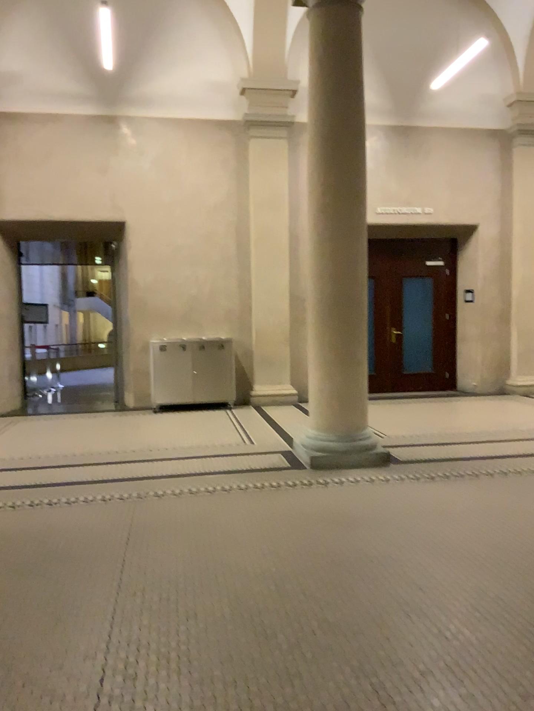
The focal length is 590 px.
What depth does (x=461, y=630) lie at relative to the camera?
2447 millimetres

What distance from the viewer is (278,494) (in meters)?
4.37

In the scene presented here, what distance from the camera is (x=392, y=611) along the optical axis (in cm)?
260

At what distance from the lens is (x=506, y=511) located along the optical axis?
12.9ft

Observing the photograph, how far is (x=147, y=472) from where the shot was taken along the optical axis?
4.98 metres

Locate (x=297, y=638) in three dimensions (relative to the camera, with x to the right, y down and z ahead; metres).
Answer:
(0.13, 1.18, 2.39)

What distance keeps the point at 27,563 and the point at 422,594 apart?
2.05 metres

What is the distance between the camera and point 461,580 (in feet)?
9.54

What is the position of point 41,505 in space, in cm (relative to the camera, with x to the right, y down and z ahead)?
(-159, 112, 420)

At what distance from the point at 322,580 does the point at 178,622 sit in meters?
0.75

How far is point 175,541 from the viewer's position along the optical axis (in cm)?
344

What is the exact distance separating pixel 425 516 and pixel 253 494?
1255mm

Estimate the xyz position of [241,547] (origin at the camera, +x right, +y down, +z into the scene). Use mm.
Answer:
(-135, 1127, 3346)

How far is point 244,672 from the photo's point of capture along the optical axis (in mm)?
2176

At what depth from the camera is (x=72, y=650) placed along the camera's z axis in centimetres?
233
